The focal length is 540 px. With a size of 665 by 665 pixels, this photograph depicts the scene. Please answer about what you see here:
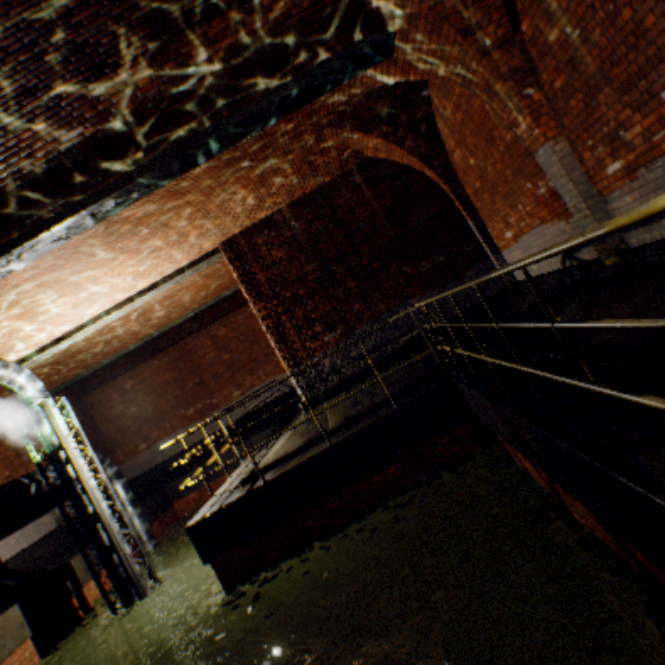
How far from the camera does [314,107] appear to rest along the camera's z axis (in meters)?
8.00

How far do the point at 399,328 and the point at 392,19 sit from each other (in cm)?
629

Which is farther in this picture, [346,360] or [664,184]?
[346,360]

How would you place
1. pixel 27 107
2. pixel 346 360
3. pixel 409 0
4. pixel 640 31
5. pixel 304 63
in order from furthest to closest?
pixel 346 360
pixel 304 63
pixel 409 0
pixel 27 107
pixel 640 31

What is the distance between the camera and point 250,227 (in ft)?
37.1

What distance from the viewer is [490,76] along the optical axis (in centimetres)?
623

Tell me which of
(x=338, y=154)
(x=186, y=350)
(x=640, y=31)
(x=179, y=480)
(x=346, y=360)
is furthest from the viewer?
(x=186, y=350)

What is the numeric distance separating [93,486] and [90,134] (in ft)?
27.0

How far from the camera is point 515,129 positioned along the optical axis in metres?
6.63

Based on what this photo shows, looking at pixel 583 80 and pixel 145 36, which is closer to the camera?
pixel 145 36

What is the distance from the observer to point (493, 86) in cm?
635

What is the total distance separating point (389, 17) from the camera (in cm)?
595

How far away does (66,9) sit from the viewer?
4163 mm

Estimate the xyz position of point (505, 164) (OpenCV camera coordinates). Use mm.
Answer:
(2687, -2628, 8179)

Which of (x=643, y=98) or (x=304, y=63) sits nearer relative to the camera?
(x=643, y=98)

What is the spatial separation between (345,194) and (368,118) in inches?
77.9

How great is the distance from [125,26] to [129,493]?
47.6 ft

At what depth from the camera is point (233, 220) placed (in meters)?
10.8

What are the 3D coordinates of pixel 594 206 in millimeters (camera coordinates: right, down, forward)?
(3075, -1489, 6188)

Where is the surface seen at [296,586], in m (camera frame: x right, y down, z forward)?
(-0.58, 4.09, 9.09)

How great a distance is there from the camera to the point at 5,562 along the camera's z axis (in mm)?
14473

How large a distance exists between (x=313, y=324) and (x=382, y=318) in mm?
1444

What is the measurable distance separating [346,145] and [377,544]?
23.6ft
